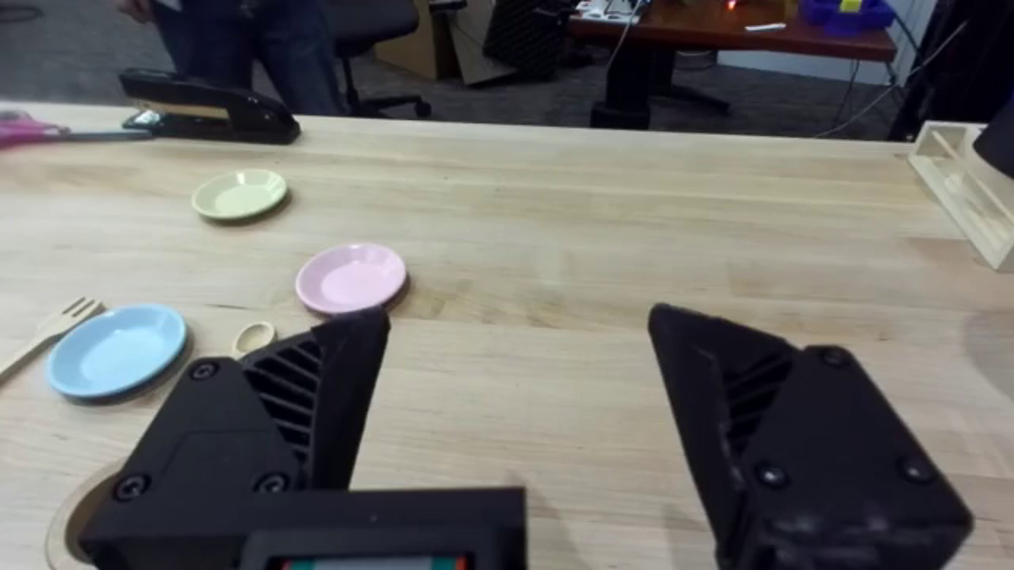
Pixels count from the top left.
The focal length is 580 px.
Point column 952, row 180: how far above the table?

1.6 cm

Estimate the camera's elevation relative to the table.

28.4 cm

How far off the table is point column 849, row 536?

20.7 cm

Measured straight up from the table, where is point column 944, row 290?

0.0 cm

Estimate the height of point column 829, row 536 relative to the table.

20.7 cm

